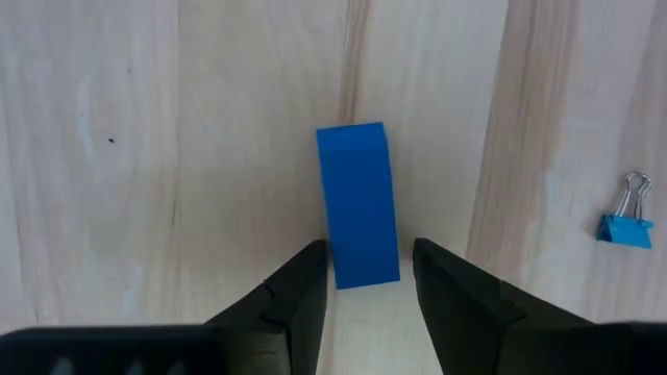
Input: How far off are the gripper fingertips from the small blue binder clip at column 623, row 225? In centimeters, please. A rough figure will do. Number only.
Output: 8
